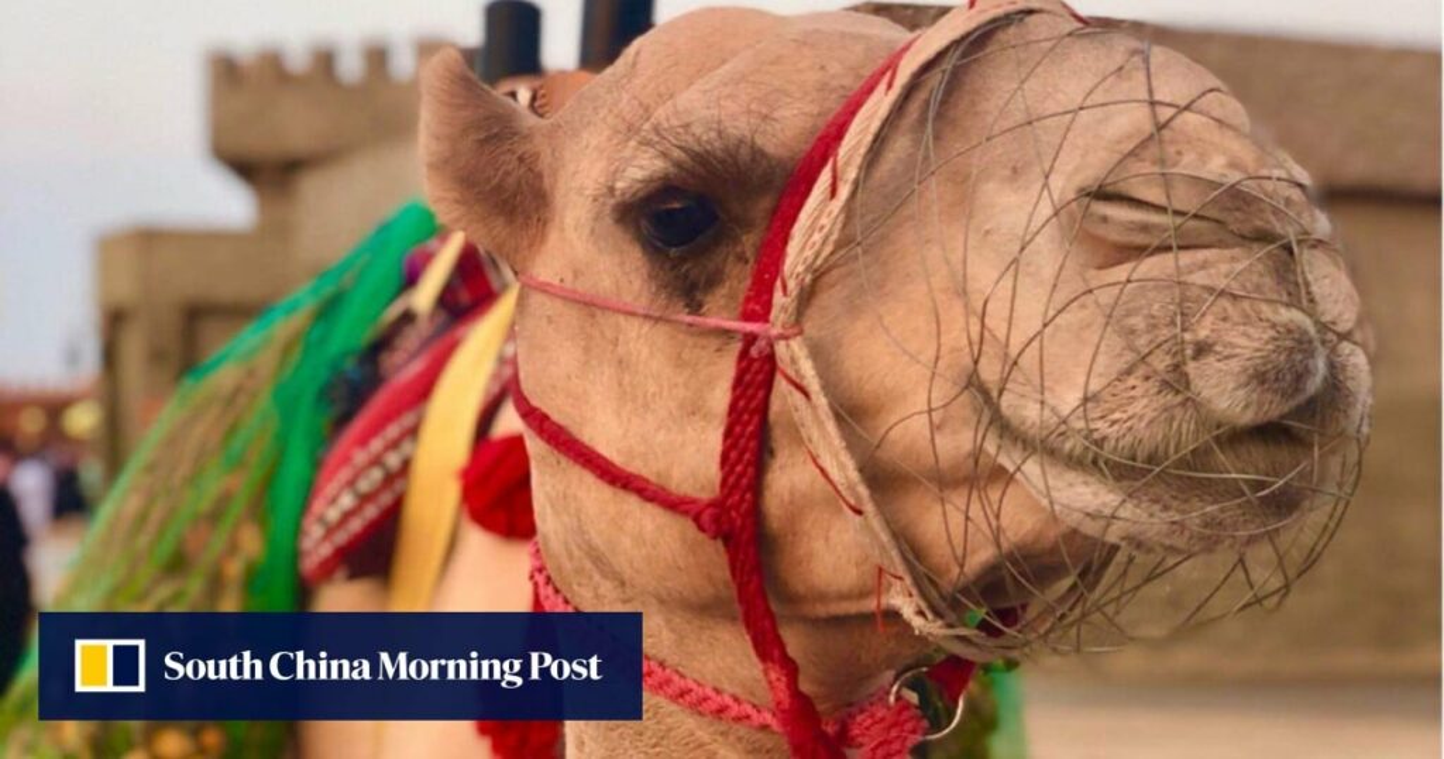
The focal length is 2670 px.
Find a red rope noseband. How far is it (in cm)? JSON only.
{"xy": [743, 488], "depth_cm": 154.7}
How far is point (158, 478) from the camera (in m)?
2.46
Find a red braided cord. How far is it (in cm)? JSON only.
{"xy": [725, 706], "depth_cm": 162.7}
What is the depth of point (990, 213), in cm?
144.9
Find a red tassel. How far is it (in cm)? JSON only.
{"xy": [499, 487], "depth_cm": 201.9}
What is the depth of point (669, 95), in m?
1.64
